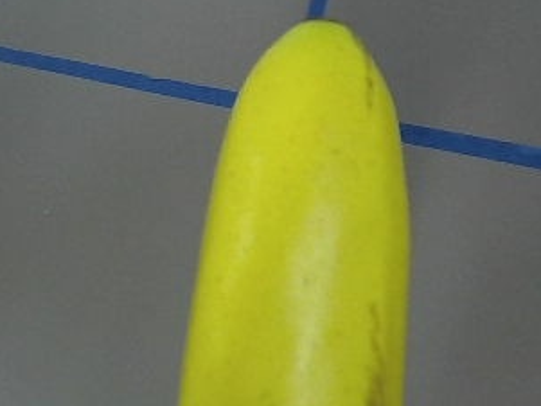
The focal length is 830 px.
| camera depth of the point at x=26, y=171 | 542 millimetres |
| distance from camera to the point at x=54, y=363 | 515 millimetres |
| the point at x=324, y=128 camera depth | 150 millimetres |
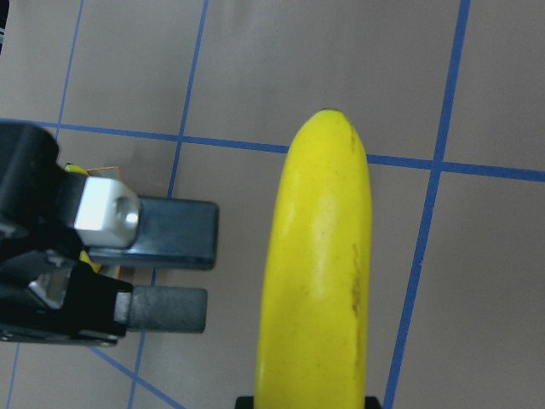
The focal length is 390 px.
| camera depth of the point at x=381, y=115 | 453 millimetres |
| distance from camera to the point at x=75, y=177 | 160 millimetres |
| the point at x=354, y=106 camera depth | 473 millimetres |
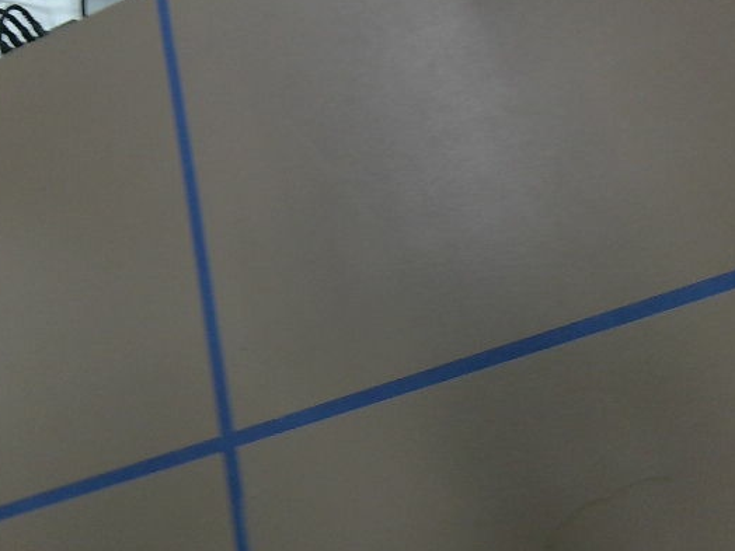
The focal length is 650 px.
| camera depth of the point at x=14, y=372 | 486 millimetres |
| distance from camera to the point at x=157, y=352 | 457 millimetres |
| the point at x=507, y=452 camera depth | 378 millimetres |
